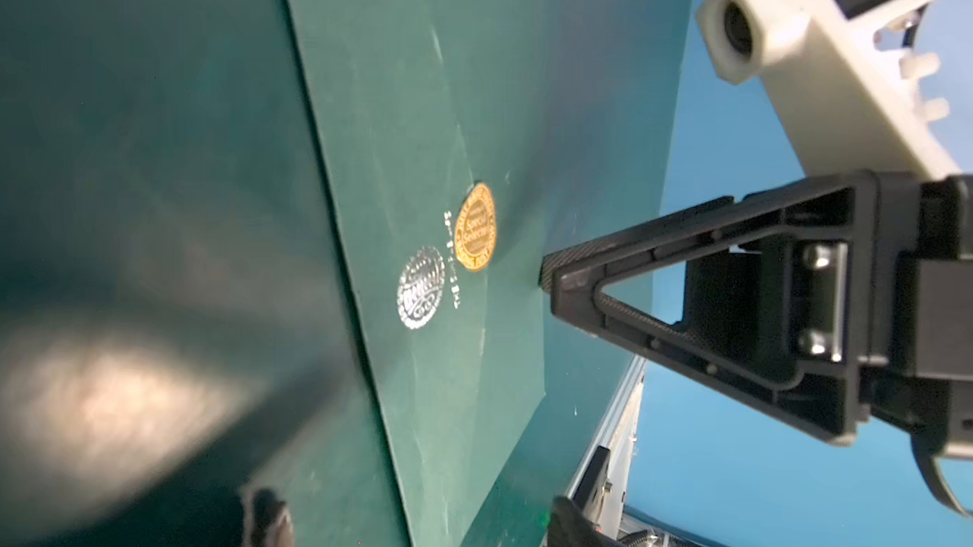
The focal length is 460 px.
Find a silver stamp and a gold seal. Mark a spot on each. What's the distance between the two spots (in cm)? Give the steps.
Silver stamp: at (425, 269), depth ≈ 12.4 cm
Gold seal: at (476, 223), depth ≈ 14.3 cm
Difference across the image ≈ 2.0 cm
Depth difference = 14.3 - 12.4 = 1.9 cm
Distance = sqrt(difference across the image^2 + depth difference^2) = sqrt(2.0^2 + 1.9^2) = 2.8 cm
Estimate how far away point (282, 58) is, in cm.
7.5
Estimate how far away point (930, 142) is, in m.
0.13
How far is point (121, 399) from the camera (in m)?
0.07
